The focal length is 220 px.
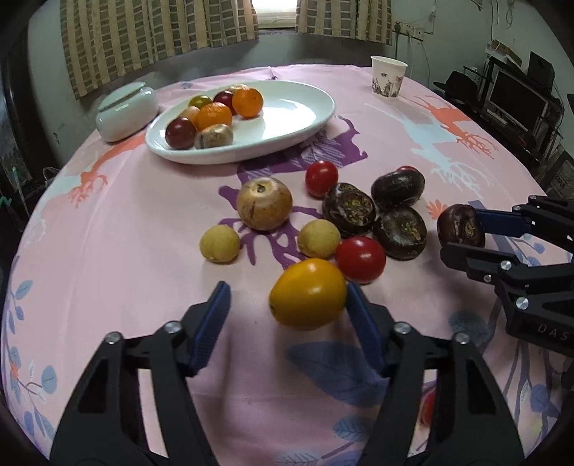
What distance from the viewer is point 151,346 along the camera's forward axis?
6.0 centimetres

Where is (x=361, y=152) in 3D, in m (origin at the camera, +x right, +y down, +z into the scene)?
(0.084, -0.084, 0.228)

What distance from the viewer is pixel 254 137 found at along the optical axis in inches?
9.72

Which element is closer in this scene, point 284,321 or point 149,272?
point 284,321

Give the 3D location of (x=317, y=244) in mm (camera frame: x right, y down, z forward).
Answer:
(19, 11, 135)

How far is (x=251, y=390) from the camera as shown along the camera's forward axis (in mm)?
97

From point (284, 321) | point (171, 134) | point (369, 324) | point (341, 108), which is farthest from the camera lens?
point (341, 108)

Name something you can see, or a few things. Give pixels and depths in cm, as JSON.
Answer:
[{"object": "white plate", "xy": [305, 118], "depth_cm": 26.9}, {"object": "yellow-orange fruit", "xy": [308, 293], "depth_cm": 10.1}, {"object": "white lidded jar", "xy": [125, 114], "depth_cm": 27.2}, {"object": "paper cup", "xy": [389, 81], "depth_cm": 30.9}, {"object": "tan fruit", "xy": [263, 204], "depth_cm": 14.6}]

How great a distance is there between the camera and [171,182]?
205 millimetres

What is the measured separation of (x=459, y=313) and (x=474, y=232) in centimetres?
5.9

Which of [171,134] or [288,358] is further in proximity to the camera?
[171,134]

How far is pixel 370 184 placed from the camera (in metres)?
0.195

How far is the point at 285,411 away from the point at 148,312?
11.0cm

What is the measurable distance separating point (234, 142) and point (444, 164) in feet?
0.860

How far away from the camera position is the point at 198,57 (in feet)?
2.340

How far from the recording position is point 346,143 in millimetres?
240

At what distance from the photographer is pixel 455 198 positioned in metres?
0.183

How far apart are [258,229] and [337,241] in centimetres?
5.6
